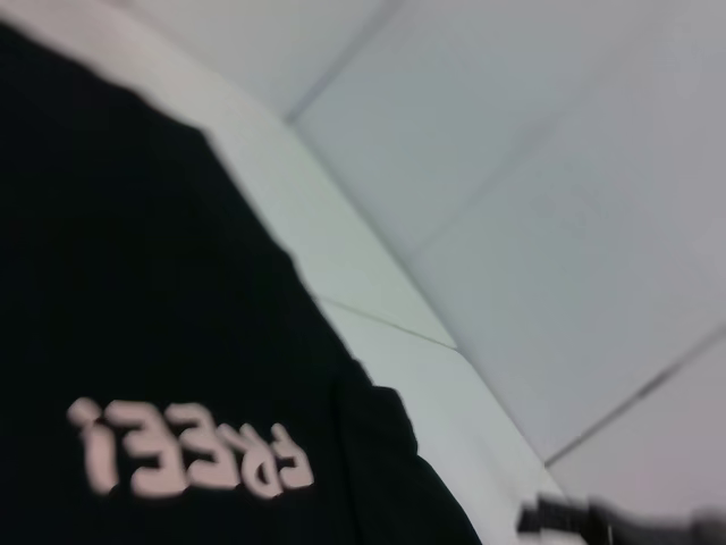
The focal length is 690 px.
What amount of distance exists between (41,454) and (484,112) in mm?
949

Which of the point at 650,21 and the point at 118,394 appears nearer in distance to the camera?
the point at 118,394

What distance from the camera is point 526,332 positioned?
39.95 inches

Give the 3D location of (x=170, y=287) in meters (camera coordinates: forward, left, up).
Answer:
(0.479, 0.127, -0.007)

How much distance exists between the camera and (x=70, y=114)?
56.2 cm

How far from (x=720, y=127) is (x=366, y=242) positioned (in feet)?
1.676

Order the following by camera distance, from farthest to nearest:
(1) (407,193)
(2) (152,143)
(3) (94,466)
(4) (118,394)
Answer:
(1) (407,193) → (2) (152,143) → (4) (118,394) → (3) (94,466)

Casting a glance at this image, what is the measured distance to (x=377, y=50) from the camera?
123.7cm

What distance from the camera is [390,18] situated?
1.233m

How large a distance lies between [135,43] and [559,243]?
64.1cm

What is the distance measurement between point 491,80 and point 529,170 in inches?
6.71

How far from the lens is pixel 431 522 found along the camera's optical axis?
534 millimetres

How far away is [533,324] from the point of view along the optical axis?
3.320ft

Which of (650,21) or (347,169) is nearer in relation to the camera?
(650,21)

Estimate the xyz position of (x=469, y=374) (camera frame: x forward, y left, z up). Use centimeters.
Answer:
(99.7, -16.5, -14.0)

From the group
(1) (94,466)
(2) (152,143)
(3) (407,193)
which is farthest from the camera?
(3) (407,193)

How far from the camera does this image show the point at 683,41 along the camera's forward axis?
96.9 cm

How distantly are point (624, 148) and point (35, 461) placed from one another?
0.907 meters

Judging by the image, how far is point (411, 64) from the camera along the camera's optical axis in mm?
1197

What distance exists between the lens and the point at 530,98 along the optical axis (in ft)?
3.524

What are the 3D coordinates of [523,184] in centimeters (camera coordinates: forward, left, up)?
(105.7, -25.7, 14.2)

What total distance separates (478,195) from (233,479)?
796mm

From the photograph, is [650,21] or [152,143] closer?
[152,143]
